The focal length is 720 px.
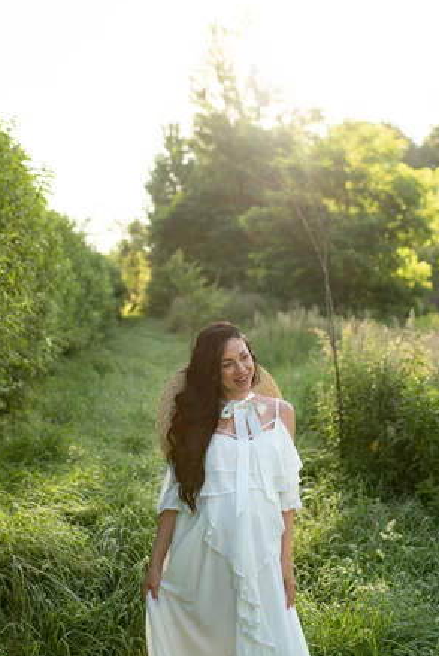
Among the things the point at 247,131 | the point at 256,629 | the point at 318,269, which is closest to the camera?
the point at 256,629

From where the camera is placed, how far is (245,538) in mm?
2727

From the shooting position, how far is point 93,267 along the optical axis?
17.8m

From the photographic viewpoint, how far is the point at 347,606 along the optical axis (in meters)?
3.86

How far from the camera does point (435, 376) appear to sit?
6431 mm

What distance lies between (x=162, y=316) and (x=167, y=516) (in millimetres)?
25558

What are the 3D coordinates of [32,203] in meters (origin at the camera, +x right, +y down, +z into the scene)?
(-1.74, -1.15, 6.80)

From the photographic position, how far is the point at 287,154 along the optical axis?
2299cm

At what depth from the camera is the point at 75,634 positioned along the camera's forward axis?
365 cm

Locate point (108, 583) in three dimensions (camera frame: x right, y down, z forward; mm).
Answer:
(-643, 1479, 4107)

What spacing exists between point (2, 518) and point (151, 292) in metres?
24.8

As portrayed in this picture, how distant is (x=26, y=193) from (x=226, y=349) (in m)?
4.67

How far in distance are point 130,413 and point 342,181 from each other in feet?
38.2

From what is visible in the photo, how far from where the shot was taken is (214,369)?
2.96 metres

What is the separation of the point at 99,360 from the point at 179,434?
10813 millimetres

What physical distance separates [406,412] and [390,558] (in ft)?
5.56

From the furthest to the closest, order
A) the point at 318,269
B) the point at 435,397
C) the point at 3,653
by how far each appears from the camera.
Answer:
the point at 318,269 > the point at 435,397 > the point at 3,653

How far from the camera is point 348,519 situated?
514 centimetres

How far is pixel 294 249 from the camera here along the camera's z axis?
2003 centimetres

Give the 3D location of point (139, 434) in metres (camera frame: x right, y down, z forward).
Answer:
(-0.83, 1.11, 7.49)

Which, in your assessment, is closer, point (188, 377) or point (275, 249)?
point (188, 377)

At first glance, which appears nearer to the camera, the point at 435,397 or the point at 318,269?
the point at 435,397
